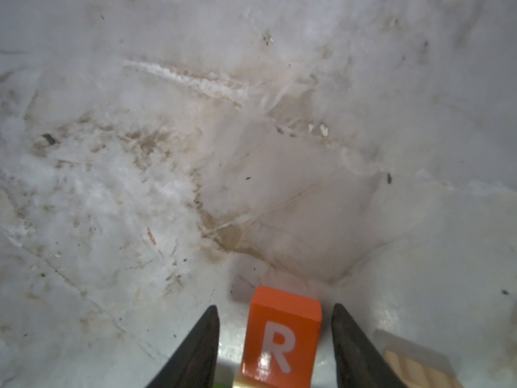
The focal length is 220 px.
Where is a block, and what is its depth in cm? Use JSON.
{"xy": [283, 329], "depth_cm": 8.7}
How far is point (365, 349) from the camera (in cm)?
6.9
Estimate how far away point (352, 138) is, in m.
0.093
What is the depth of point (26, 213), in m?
0.126
